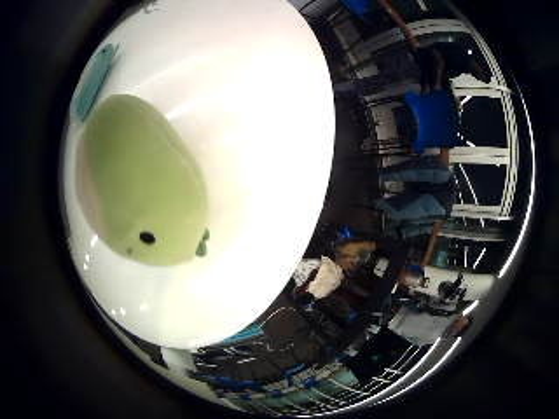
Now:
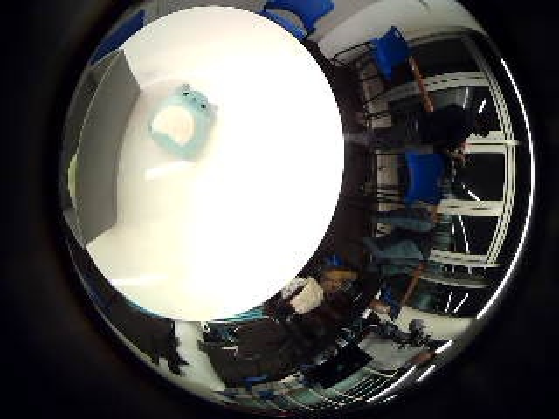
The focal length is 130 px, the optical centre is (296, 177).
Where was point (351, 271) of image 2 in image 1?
[368, 241]
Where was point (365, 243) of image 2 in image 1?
[379, 206]
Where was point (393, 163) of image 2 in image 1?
[390, 115]
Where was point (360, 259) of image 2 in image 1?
[373, 225]
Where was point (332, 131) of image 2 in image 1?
[296, 34]
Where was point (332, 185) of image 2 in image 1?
[317, 107]
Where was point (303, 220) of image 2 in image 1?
[265, 180]
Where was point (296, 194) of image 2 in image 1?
[233, 123]
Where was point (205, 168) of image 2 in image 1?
out of view
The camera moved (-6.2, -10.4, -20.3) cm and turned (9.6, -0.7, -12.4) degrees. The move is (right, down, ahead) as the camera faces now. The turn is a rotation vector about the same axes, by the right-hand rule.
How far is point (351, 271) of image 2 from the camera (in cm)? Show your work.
In image 1: (368, 241)
Lens distortion: too large to triangulate
Depth ≈ 94.7 cm
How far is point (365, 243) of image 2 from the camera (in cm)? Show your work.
In image 1: (379, 206)
Lens distortion: too large to triangulate
Depth ≈ 113.8 cm
